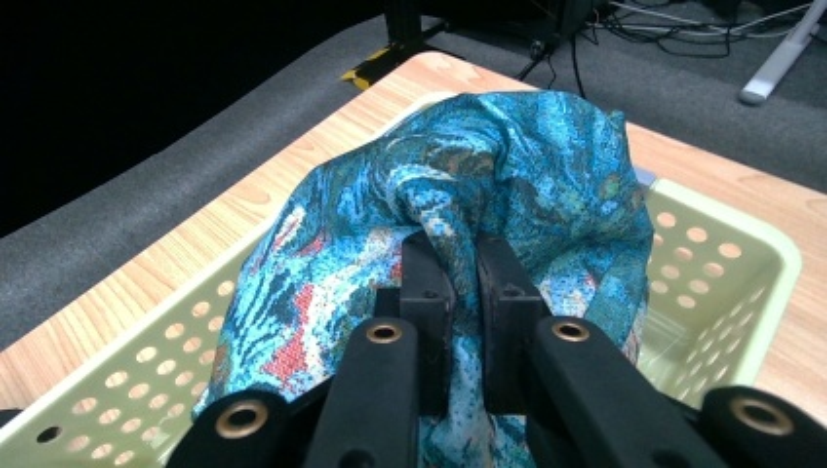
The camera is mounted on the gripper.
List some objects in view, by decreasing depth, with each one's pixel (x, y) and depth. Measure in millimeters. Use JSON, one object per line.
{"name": "black cable", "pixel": [615, 26], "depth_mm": 1635}
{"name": "light green plastic basket", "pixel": [724, 277], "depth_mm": 208}

